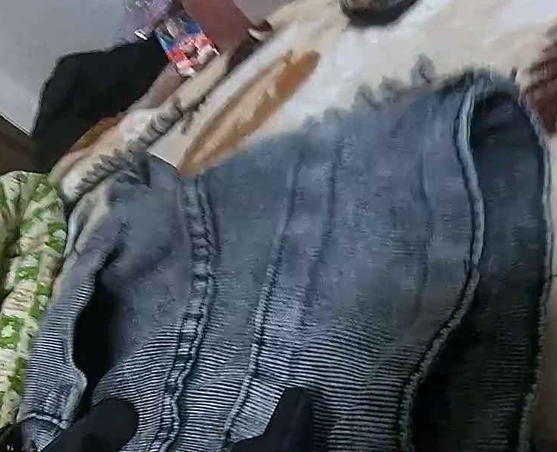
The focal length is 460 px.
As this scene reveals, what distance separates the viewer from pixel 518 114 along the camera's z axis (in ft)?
0.39

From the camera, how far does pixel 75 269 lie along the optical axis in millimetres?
192

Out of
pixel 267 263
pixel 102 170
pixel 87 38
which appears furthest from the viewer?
pixel 87 38

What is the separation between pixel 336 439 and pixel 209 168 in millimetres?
112

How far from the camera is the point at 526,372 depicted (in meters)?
0.09

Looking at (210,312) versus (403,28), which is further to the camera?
(403,28)

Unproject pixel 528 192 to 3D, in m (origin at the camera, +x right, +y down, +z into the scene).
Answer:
(0.068, -0.011, 0.114)

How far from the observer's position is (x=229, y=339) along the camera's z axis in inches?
5.91

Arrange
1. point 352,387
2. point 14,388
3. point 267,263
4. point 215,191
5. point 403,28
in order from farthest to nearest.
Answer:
point 14,388, point 403,28, point 215,191, point 267,263, point 352,387

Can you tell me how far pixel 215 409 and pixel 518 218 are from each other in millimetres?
109

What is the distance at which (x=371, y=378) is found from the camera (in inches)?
4.32

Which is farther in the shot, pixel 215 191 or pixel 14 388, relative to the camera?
pixel 14 388

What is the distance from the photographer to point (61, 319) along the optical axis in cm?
18.1

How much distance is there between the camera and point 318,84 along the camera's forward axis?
322mm

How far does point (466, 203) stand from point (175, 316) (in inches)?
4.37

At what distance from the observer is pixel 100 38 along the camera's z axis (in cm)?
94.7

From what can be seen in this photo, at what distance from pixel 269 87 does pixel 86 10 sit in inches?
30.29

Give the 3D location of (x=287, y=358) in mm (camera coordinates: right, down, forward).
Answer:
(2, 39, 132)

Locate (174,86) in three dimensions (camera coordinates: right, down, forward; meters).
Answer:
(-0.132, -0.167, 0.529)

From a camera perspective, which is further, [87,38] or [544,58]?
[87,38]

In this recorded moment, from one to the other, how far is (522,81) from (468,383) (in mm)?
163

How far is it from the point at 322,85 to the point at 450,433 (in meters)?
0.27

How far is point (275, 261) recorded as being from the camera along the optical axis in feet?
0.50
